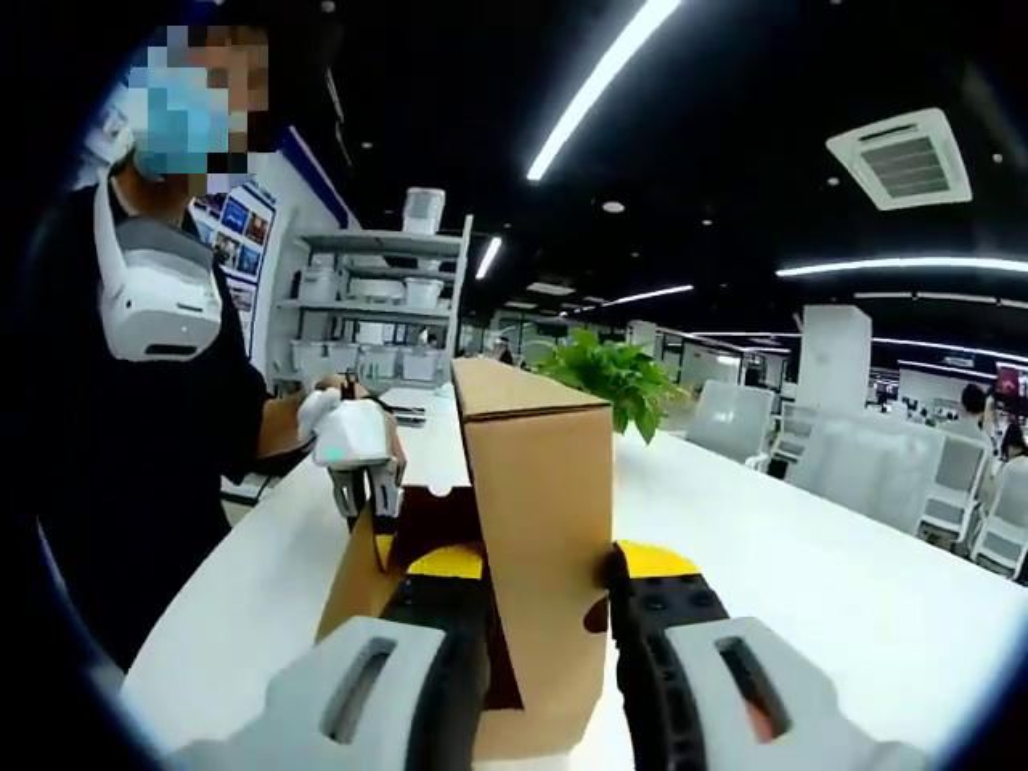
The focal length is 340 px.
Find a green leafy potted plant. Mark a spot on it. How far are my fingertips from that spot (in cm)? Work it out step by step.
Where the fingertips would meet: at (568, 529), depth ≈ 12.8 cm
Green leafy potted plant: at (619, 373), depth ≈ 72.0 cm
Forward = object depth − fingertip depth = 72.0 − 12.8 = 59.2 cm
Right of the fingertips ≈ 16.0 cm
Down from the fingertips ≈ -9.5 cm
Total distance = √(forward² + right² + down²) = √(59.2² + 16.0² + (-9.5)²) = 62.1 cm
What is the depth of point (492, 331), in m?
4.967
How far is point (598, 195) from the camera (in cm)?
288.2
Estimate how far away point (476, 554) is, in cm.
9.7
